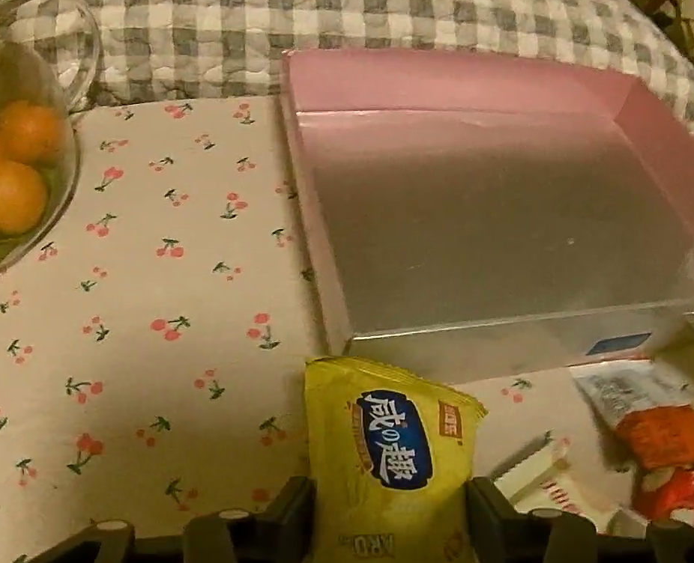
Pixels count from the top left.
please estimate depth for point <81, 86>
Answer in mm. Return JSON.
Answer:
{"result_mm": 309}
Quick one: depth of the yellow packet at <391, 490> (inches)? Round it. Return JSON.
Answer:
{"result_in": 6}
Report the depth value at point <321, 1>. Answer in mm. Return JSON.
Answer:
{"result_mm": 331}
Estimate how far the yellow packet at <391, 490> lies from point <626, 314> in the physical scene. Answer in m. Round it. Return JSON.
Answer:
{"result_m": 0.13}
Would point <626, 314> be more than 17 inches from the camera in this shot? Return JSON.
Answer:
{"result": false}
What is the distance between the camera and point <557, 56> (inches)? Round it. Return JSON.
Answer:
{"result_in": 14}
